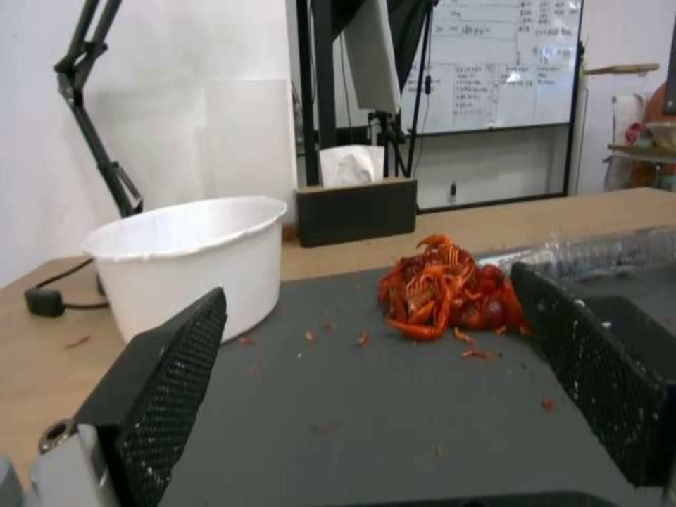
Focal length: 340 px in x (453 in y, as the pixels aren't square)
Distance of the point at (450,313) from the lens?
about 0.358 m

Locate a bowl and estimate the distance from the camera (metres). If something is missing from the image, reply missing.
(186,261), 0.312 m

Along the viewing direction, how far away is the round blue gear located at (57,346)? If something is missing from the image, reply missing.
missing

